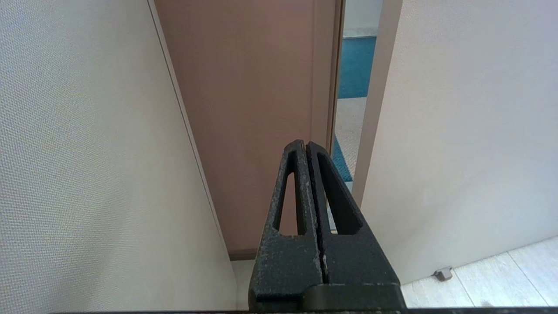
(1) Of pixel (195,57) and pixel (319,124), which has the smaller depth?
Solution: Pixel (195,57)
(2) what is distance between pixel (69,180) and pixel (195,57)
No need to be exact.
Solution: 43 cm
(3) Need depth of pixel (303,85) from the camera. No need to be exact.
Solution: 68 cm
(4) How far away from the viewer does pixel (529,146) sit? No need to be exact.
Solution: 63 cm
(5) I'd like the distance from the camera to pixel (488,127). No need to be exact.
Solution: 58 cm
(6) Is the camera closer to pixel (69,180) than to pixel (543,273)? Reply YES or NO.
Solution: YES
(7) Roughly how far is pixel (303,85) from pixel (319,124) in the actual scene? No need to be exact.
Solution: 11 cm
